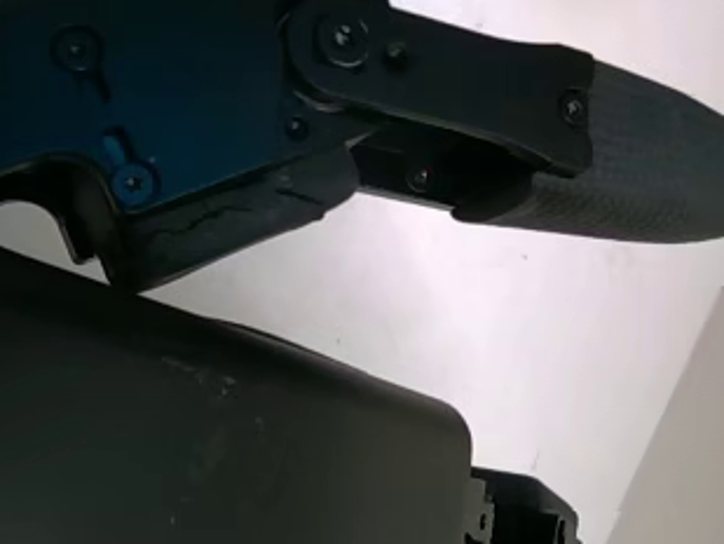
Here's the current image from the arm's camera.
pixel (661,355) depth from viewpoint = 62.6 centimeters
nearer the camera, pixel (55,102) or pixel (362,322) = pixel (55,102)
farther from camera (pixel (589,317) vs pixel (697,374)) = pixel (697,374)
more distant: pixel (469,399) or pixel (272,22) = pixel (469,399)
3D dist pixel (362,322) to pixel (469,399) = 11.1 centimeters
